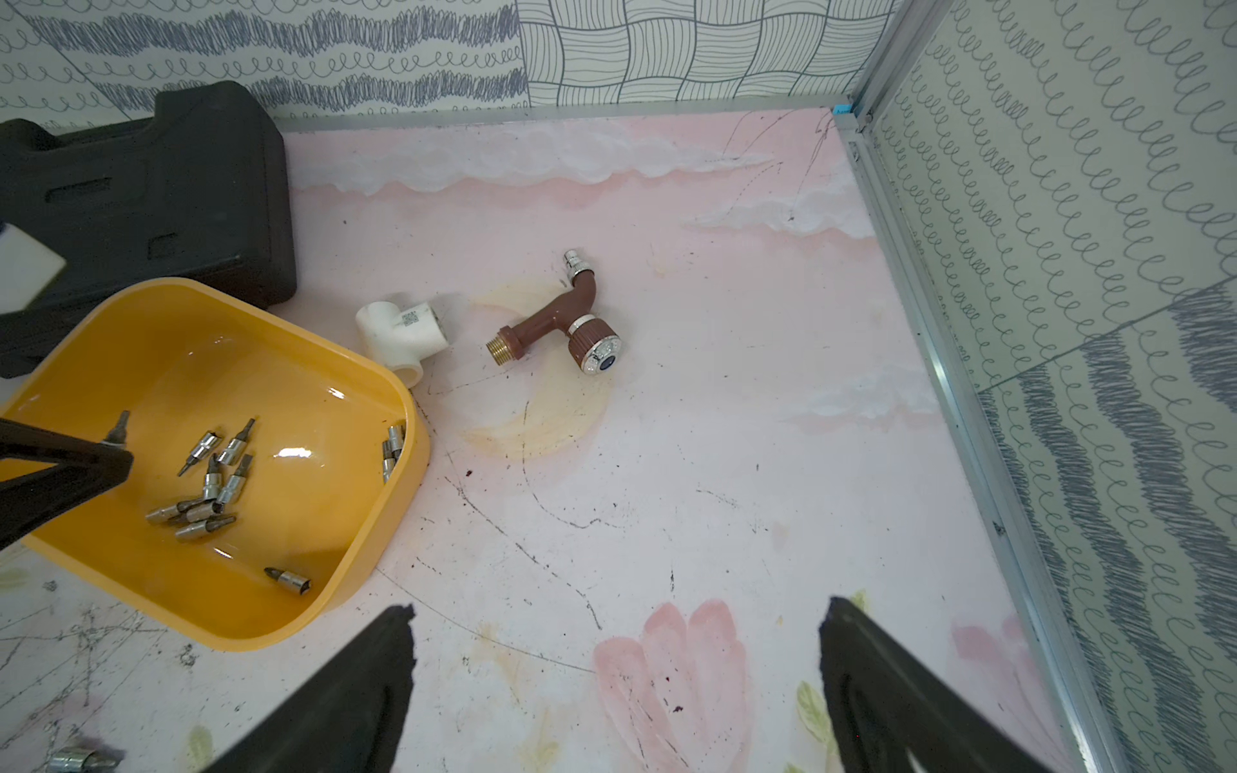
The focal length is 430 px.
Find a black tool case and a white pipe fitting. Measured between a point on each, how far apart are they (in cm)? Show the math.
Black tool case: pixel (156, 197), depth ≈ 32.6 cm
White pipe fitting: pixel (406, 339), depth ≈ 32.8 cm
Offset in the image plane ≈ 21.3 cm
Depth offset = 32.8 − 32.6 = 0.2 cm
Total distance = √(offset in the image plane² + depth offset²) = √(21.3² + 0.2²) = 21.3 cm
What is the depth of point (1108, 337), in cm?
31.3
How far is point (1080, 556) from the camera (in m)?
0.34
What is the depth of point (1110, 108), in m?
0.30
